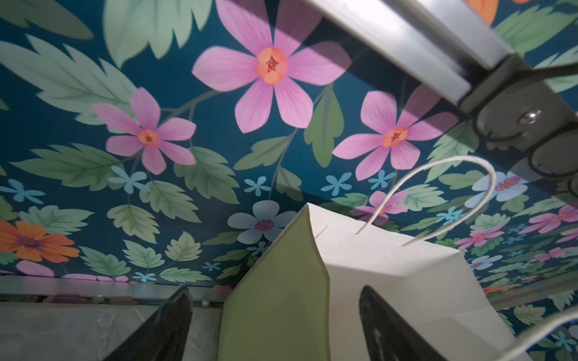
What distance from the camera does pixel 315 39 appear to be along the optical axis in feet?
0.402

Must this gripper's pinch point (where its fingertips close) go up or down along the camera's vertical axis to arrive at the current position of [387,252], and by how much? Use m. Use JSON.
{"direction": "down", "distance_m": 0.028}

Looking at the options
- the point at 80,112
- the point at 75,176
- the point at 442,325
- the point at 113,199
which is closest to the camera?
the point at 80,112

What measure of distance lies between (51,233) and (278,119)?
0.907 ft

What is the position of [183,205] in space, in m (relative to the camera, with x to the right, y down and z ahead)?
(-0.099, 0.023, 0.214)

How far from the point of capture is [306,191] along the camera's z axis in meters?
0.221

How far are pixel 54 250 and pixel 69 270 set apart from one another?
0.052 metres

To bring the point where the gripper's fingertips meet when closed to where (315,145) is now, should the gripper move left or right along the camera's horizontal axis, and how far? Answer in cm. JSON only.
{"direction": "right", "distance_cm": 3.4}

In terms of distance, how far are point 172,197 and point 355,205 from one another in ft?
0.683

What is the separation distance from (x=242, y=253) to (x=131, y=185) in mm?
168

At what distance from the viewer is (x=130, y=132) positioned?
6.00 inches

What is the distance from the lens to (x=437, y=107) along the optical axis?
16.3 centimetres

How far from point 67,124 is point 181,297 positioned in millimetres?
151

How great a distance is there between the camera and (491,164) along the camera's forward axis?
0.711 ft

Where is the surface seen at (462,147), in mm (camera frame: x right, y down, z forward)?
(182, -32, 197)

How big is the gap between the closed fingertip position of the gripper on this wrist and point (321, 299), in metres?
0.052

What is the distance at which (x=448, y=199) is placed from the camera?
0.260m

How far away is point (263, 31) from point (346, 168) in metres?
0.134

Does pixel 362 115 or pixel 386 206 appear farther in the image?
pixel 386 206

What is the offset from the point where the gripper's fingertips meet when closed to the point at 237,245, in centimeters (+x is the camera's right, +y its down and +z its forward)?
(-5.5, 3.0, 18.6)

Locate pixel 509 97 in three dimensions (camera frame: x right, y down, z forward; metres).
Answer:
(0.130, -0.045, 0.113)

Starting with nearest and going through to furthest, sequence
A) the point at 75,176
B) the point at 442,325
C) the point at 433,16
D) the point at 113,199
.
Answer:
1. the point at 433,16
2. the point at 75,176
3. the point at 113,199
4. the point at 442,325

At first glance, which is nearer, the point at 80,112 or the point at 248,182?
the point at 80,112

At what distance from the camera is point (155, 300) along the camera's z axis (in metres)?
0.315

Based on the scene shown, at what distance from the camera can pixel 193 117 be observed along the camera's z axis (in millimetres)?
150

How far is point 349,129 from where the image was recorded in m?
0.171

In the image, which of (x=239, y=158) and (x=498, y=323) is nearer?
(x=239, y=158)
